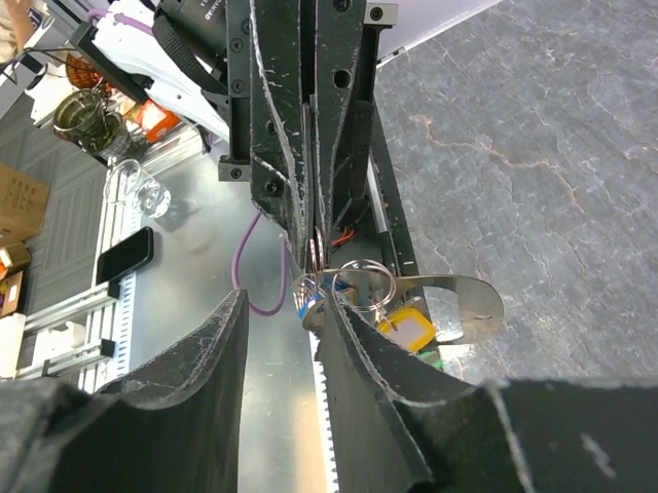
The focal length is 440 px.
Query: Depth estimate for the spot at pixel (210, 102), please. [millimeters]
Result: 389
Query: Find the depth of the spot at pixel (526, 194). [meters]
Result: 0.521
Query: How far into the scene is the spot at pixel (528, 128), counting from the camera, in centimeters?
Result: 55.2
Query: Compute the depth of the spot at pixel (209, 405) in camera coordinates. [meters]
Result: 0.072
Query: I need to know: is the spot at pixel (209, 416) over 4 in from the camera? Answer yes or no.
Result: no
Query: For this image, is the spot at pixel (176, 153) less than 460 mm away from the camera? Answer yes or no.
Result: no
